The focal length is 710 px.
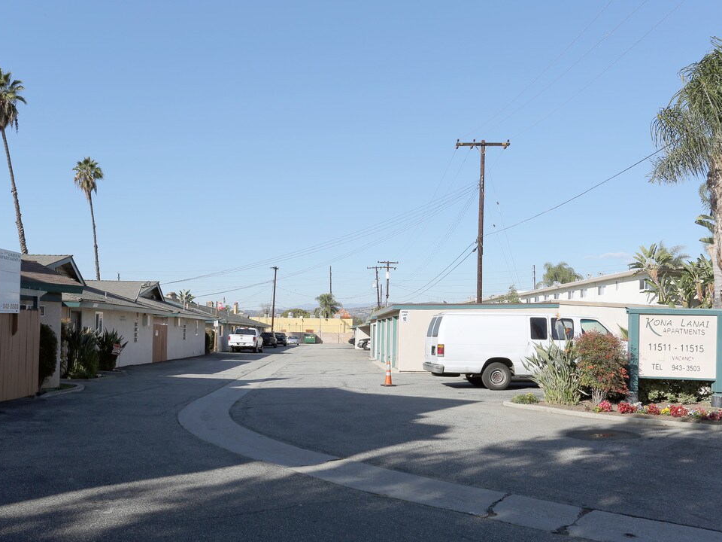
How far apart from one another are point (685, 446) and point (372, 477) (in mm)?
5095

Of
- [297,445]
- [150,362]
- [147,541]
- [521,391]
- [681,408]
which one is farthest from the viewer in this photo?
[150,362]

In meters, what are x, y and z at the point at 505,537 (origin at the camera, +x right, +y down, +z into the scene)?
(1.27, 2.35, 6.23)

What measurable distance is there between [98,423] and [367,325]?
48780 mm

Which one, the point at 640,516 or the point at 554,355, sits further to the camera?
the point at 554,355

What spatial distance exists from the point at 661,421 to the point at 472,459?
488 centimetres

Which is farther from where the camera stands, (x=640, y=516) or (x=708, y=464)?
(x=708, y=464)

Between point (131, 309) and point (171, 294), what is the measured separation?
122ft

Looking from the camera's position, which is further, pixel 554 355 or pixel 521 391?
pixel 521 391

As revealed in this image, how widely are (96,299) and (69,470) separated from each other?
18615 millimetres

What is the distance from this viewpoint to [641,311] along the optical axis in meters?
14.6

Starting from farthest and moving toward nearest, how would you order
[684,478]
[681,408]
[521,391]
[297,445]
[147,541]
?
[521,391] → [681,408] → [297,445] → [684,478] → [147,541]

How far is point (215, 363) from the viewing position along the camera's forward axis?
3624cm

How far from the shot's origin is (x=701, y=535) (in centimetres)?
637

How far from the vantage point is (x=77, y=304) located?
24330mm

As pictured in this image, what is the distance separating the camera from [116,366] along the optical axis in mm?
28001

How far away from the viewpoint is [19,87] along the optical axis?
37.8 m

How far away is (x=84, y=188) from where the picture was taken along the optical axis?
5303 cm

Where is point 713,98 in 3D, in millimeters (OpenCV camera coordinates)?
(9386, -4597, 18733)

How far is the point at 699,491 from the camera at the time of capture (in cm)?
786

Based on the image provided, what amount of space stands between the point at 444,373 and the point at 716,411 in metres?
8.45

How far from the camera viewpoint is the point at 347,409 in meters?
14.9

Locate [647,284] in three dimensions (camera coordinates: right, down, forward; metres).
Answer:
(14.64, 0.68, 36.06)
